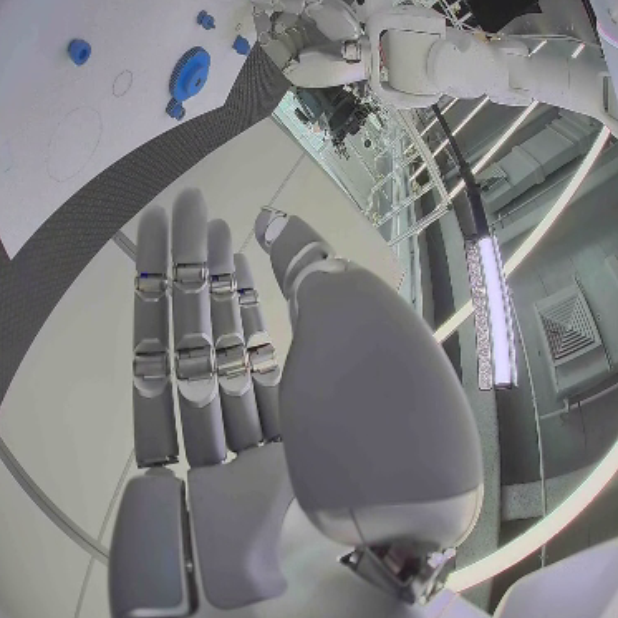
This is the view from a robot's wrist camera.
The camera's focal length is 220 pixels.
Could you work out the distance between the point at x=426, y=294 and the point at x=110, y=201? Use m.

I get 3.110 meters.

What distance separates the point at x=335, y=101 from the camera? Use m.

About 1.590 meters from the camera.

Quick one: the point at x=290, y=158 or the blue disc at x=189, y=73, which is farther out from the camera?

The point at x=290, y=158, it's more distant.

